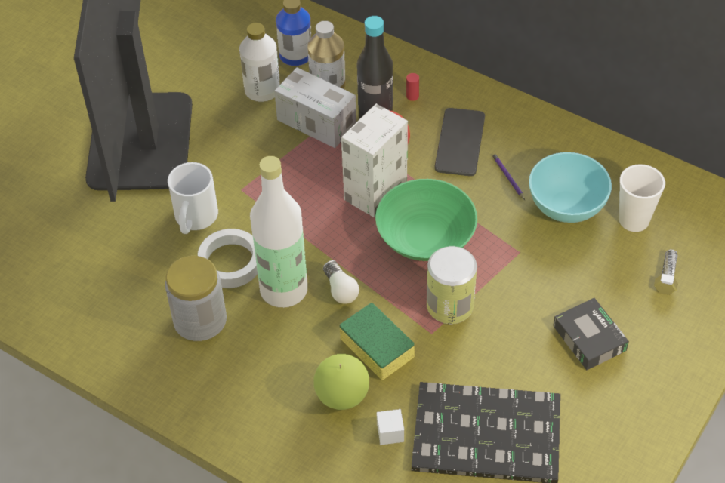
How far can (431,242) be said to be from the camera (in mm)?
2248

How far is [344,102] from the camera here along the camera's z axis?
7.696 feet

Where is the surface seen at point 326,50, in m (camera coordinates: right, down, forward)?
(-0.062, -0.329, 2.378)

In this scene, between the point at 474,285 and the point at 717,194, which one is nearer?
the point at 474,285

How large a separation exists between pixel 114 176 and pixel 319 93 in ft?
1.356

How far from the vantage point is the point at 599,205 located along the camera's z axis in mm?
2223

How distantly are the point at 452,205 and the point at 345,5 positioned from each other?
2.305ft

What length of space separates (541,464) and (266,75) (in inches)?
33.57

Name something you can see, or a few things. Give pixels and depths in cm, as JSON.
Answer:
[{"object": "cylinder", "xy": [412, 87], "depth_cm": 242.0}]

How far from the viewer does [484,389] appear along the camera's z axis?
2.066 m

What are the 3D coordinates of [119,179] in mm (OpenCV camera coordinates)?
(-410, -104, 2335)

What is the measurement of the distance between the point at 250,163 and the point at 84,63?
49.8 centimetres

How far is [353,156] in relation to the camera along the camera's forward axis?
2203 mm

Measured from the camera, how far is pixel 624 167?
234.4cm

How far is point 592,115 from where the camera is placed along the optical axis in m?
2.622

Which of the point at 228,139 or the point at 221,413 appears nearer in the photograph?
the point at 221,413

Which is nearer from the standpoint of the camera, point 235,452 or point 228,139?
point 235,452

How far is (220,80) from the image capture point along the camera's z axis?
2.488 m
